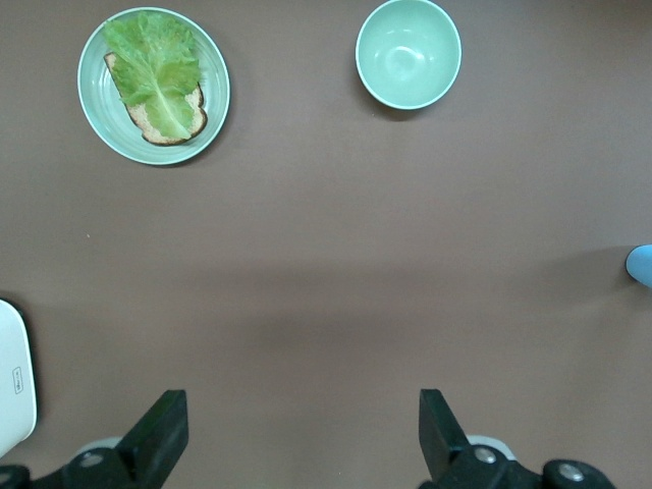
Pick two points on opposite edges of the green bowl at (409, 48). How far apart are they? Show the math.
Physical size ≈ 13.5 cm
Edge pixels: (356, 55), (460, 55)
Apparent size = 460 - 356 = 104 px
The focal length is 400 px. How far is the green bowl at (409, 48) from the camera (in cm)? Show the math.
Depth = focal length · physical size / apparent size = 400 · 13.5 / 104 = 51.9 cm
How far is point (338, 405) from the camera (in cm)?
62.8
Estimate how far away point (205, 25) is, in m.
0.534
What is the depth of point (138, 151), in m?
0.545
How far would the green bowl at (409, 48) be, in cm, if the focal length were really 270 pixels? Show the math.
Depth = focal length · physical size / apparent size = 270 · 13.5 / 104 = 35.0 cm
